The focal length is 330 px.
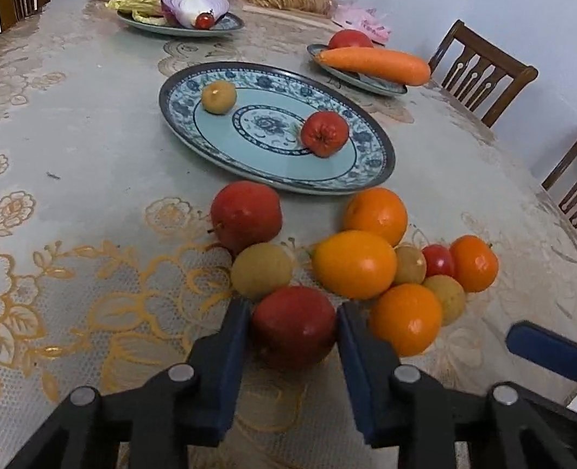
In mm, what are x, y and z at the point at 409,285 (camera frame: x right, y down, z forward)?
(52, 22, 136)

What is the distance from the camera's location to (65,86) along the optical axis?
0.672 feet

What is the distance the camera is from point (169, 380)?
0.074 metres

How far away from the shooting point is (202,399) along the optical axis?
7.2cm

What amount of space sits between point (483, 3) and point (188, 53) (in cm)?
153.6

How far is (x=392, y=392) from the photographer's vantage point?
74 millimetres

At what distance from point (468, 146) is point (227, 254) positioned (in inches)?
14.89

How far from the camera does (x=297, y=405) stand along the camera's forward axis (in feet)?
0.377

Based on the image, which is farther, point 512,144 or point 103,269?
point 512,144

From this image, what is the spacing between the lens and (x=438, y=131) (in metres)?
0.379

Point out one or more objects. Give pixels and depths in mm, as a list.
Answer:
- yellow-brown fruit (261, 271): 130 mm
- dark red apple (294, 325): 106 mm
- table (32, 137): 159 mm
- blue patterned plate (358, 175): 218 mm
- small tomato (438, 260): 167 mm

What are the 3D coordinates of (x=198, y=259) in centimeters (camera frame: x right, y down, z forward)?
(-4.0, 1.1, 14.5)

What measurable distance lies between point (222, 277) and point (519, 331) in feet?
0.476

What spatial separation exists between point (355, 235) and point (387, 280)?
0.080ft

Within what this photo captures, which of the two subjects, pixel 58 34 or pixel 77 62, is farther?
pixel 58 34

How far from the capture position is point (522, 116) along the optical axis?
101.9 cm

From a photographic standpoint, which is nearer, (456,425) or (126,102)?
(456,425)

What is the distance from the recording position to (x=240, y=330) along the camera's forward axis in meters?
0.101
